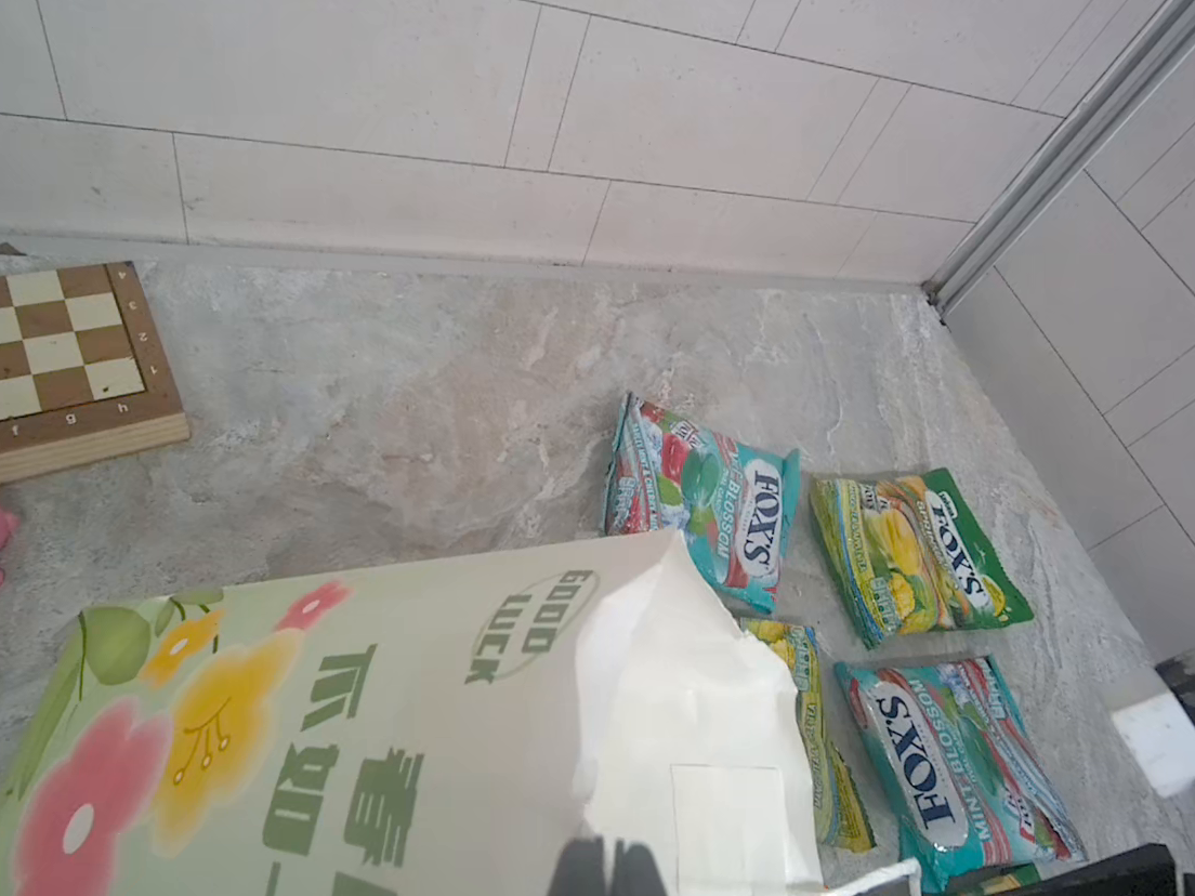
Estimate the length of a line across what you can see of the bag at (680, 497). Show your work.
True size: about 14.9 cm
Edges: (611, 473), (789, 536)
Size in the image = sqrt((789 - 611)^2 + (536 - 473)^2) = 189 px
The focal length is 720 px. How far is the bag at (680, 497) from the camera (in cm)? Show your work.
Depth = focal length * true size / size in the image = 720 * 14.9 / 189 = 56.8 cm
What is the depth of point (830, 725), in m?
0.50
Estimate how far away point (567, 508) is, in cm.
51.9
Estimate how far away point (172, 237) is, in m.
0.55
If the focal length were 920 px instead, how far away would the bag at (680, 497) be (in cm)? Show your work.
Depth = focal length * true size / size in the image = 920 * 14.9 / 189 = 72.5 cm
